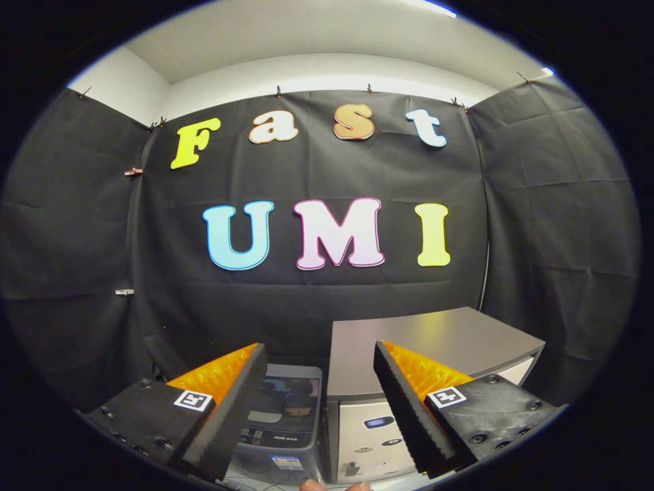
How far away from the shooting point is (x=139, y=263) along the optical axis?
0.83 metres

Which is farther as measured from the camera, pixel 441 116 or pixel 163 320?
pixel 441 116

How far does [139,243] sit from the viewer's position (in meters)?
0.85

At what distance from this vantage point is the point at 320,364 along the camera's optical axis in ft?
2.72

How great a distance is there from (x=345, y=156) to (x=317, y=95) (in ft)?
1.62

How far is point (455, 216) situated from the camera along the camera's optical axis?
2.920 feet

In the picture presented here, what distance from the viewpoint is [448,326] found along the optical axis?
0.40 meters

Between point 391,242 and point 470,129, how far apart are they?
93.5cm

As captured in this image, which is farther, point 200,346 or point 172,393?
point 200,346

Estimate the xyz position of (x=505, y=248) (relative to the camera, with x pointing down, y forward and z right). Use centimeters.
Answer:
(0.4, 77.4, 81.2)

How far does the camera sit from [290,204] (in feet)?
2.94

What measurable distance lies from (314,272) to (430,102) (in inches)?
50.15

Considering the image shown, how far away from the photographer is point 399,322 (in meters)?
0.47

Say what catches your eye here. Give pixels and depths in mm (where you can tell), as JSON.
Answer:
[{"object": "taller grey box", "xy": [425, 341], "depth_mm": 350}, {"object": "small washing machine", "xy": [286, 417]}]

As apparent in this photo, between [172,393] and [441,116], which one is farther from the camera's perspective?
[441,116]

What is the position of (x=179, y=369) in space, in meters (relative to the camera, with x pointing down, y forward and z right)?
(0.744, 0.804, -0.779)

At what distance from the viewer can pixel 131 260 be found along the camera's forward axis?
0.81m

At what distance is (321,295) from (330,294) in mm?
35
